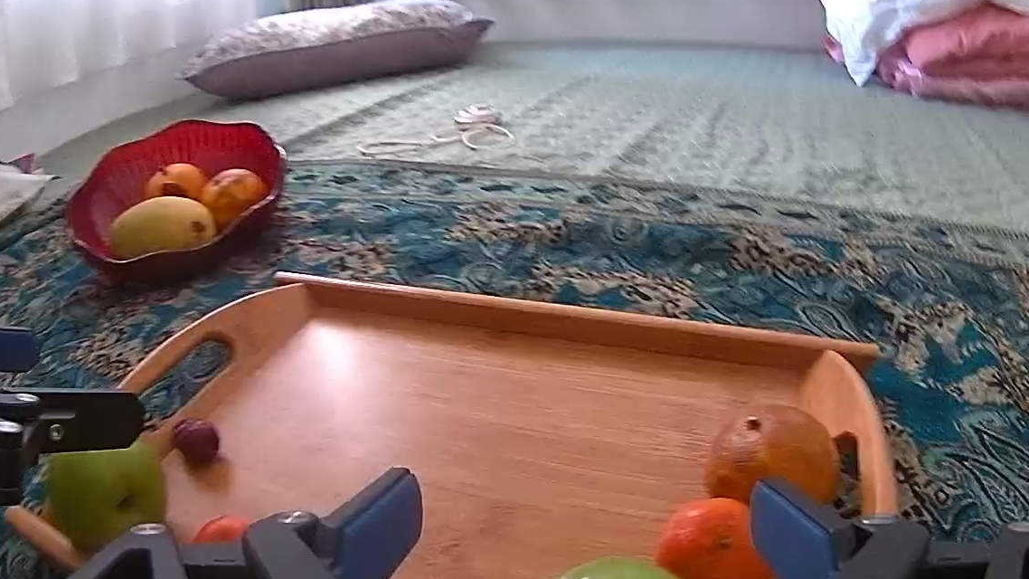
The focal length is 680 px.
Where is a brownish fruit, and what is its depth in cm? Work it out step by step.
Position in the image: (769, 441)
Edges: (710, 452), (837, 455)
Span in the image = √((837 - 710)² + (455 - 452)²) = 127 px
Real span ≈ 4.8 cm
Depth = focal length · real span / span in the image = 680 · 4.8 / 127 = 25.7 cm
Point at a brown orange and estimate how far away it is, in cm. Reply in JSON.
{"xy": [703, 547], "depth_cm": 20.9}
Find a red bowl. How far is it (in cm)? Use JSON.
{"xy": [216, 147], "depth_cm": 58.9}
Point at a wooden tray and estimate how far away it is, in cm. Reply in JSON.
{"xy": [552, 433], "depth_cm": 31.3}
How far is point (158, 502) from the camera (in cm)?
23.4
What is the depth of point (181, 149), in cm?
57.8
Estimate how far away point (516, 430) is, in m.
0.316
